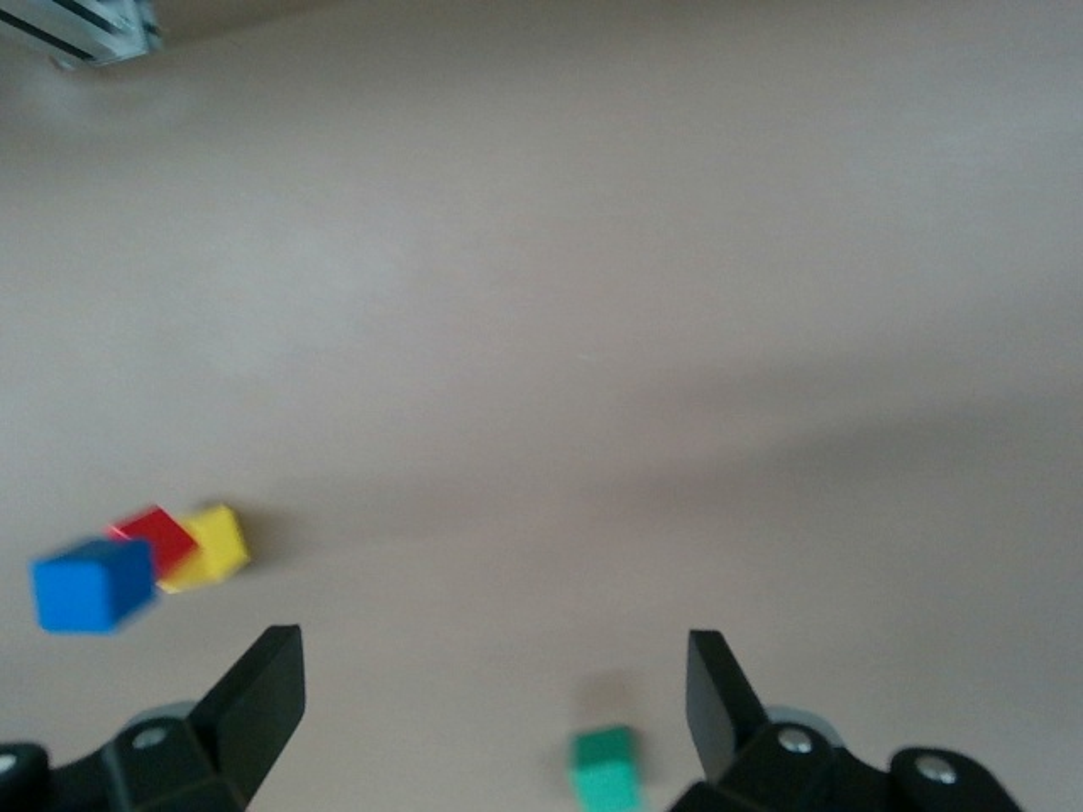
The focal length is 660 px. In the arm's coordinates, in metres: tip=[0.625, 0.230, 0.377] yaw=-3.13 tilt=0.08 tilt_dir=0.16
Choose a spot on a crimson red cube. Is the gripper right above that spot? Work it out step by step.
Crimson red cube: pixel (153, 525)
Spot straight below the gripper: (563, 422)
Error right in the image ≈ -0.311 m
Error up in the image ≈ -0.067 m
Image right, in the arm's axes = (cos(yaw), sin(yaw)) = (cos(-3.13), sin(-3.13)) = (-1.000, -0.012)
Image up, in the arm's axes = (-sin(yaw), cos(yaw)) = (0.012, -1.000)
Move = error right · image right + error up · image up = -0.311 · (-1.000, -0.012) + (-0.067) · (0.012, -1.000) = (0.310, 0.071) m
Target = tip + move = (0.625, 0.230) + (0.310, 0.071) = (0.935, 0.301) m
Length of the move = √(0.310² + 0.071²) = 0.318 m
Lined up (within 0.02 m)? 0.318 ≥ 0.02, so no
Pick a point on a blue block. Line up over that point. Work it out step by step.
Blue block: pixel (95, 582)
Spot straight below the gripper: (563, 422)
Error right in the image ≈ -0.297 m
Error up in the image ≈ -0.082 m
Image right, in the arm's axes = (cos(yaw), sin(yaw)) = (cos(-3.13), sin(-3.13)) = (-1.000, -0.012)
Image up, in the arm's axes = (-sin(yaw), cos(yaw)) = (0.012, -1.000)
Move = error right · image right + error up · image up = -0.297 · (-1.000, -0.012) + (-0.082) · (0.012, -1.000) = (0.296, 0.086) m
Target = tip + move = (0.625, 0.230) + (0.296, 0.086) = (0.921, 0.316) m
Length of the move = √(0.296² + 0.086²) = 0.308 m
Already lined up (within 0.02 m)? 0.308 ≥ 0.02, so no
